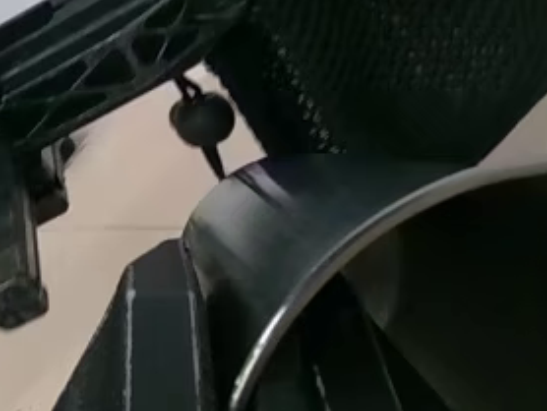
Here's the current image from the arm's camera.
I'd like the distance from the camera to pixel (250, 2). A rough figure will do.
16 centimeters, roughly.
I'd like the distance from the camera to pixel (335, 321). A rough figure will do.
7 centimeters, roughly.
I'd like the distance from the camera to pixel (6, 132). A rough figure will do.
16 centimeters, roughly.
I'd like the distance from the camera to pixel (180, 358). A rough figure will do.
7 centimeters, roughly.
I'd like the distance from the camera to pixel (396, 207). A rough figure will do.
7 centimeters, roughly.
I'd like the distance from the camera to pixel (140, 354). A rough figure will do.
7 centimeters, roughly.
